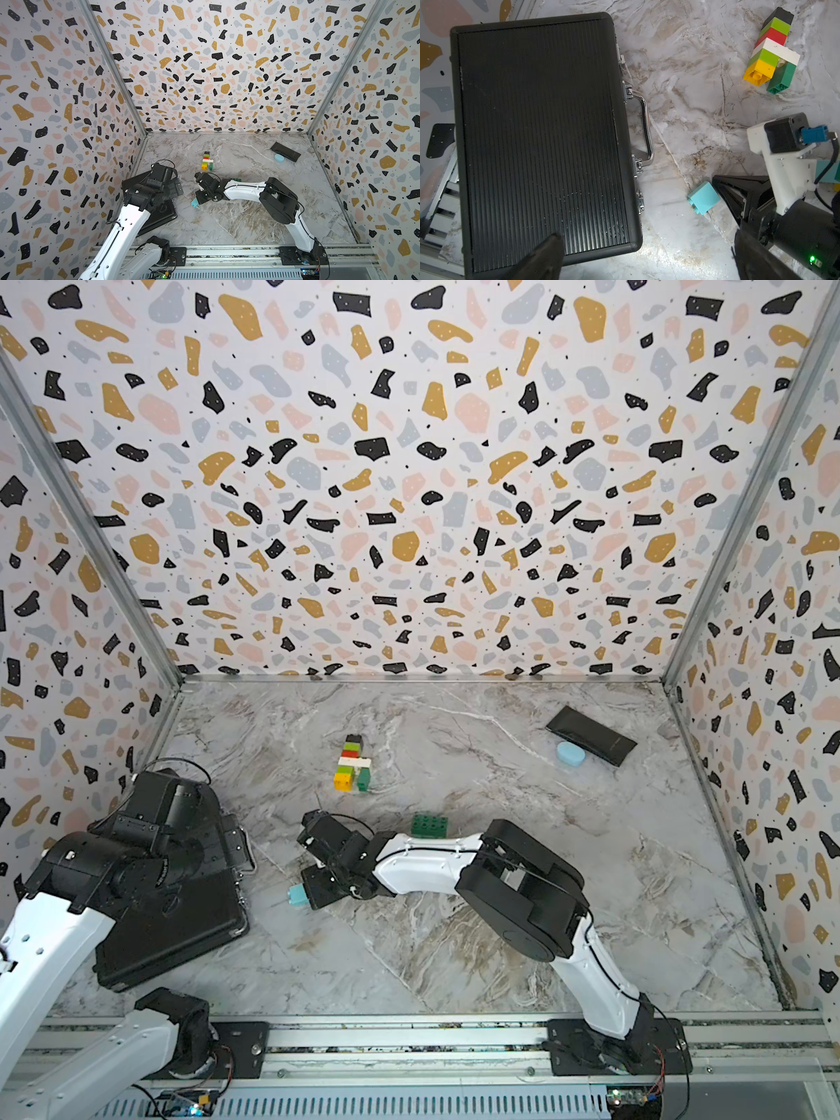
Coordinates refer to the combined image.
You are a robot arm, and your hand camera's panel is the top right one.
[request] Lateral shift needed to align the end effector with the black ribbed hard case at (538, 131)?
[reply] Left 13.4cm
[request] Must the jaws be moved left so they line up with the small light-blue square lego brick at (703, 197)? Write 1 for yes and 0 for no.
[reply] 0
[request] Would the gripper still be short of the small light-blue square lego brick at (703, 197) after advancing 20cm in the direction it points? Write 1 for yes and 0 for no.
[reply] 0
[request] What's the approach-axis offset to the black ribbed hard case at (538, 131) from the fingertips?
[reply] 13.2cm
